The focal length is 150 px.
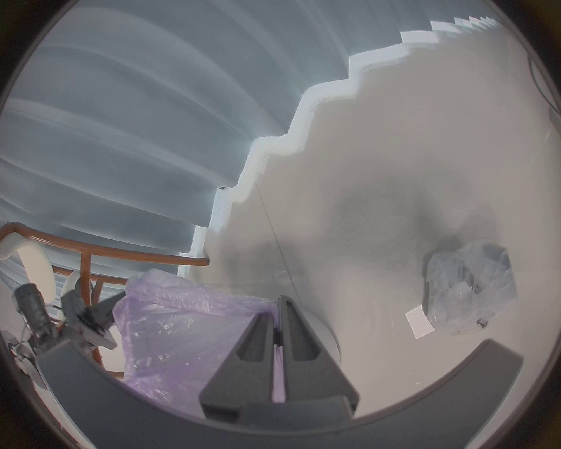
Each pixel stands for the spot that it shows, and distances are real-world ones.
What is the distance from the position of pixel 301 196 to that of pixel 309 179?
0.04 meters

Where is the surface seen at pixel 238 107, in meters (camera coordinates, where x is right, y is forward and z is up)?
(-0.090, 0.277, 0.258)

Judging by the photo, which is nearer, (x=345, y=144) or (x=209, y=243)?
(x=345, y=144)

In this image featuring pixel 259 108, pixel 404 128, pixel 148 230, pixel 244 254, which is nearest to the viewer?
pixel 404 128

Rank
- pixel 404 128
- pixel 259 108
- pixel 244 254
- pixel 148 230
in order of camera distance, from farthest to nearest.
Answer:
pixel 148 230 → pixel 244 254 → pixel 259 108 → pixel 404 128

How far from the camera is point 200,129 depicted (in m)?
0.30

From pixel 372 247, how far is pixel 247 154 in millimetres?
390

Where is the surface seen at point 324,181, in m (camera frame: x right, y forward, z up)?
(0.086, 0.279, 0.083)

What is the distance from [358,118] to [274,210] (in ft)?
0.91

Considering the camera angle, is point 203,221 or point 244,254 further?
point 203,221

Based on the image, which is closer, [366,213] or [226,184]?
[366,213]

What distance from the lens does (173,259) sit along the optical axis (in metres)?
0.41

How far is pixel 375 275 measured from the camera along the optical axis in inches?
7.36

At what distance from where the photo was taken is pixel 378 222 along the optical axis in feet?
0.66

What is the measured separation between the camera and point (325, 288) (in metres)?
0.23

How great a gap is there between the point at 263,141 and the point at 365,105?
0.30 m

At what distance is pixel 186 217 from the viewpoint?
45.8 centimetres

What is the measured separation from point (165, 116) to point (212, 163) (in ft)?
0.54

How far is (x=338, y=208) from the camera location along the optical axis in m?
0.25

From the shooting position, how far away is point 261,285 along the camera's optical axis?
1.034ft

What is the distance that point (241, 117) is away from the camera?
0.31 metres

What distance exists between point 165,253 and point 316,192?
0.61m

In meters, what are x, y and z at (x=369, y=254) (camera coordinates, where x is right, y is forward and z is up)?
(0.133, 0.200, -0.043)
